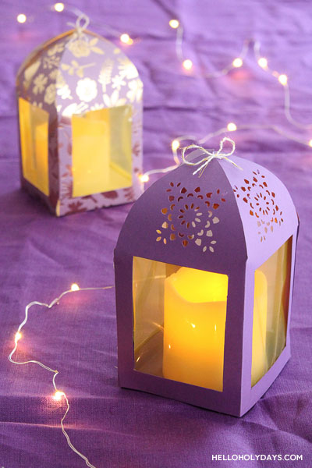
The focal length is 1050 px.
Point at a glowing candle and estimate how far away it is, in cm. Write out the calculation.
Pixel: (195, 327)
Edges: (195, 270), (195, 384)
Size in pixels = 384 - 270 = 114 px
True size ≈ 9.2 cm
Depth = focal length × true size / size in pixels = 1050 × 9.2 / 114 = 84.7 cm
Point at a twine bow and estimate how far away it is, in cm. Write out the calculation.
Pixel: (209, 156)
Edges: (182, 160), (234, 150)
Size in pixels = √((234 - 182)² + (160 - 150)²) = 53 px
True size ≈ 4.2 cm
Depth = focal length × true size / size in pixels = 1050 × 4.2 / 53 = 83.2 cm
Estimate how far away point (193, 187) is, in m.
0.82
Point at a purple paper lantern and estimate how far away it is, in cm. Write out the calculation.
Pixel: (206, 285)
Edges: (189, 402), (225, 161)
Size in pixels = √((225 - 189)² + (402 - 161)²) = 244 px
True size ≈ 19.6 cm
Depth = focal length × true size / size in pixels = 1050 × 19.6 / 244 = 84.3 cm
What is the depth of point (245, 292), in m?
0.81
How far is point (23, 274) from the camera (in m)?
1.08
